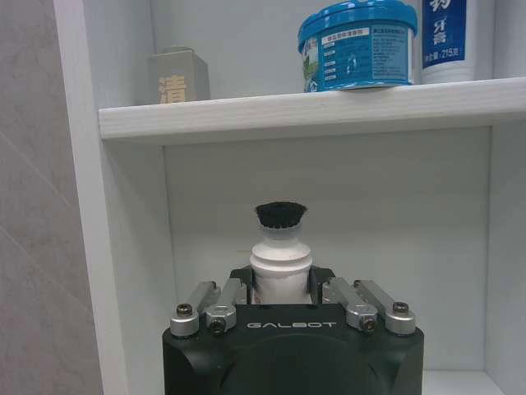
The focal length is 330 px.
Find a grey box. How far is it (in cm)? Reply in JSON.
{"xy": [179, 76], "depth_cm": 21.1}
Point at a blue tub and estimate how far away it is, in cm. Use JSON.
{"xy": [357, 44], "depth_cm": 16.7}
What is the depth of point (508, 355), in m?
0.240
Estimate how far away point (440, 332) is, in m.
0.277
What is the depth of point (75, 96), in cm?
18.3
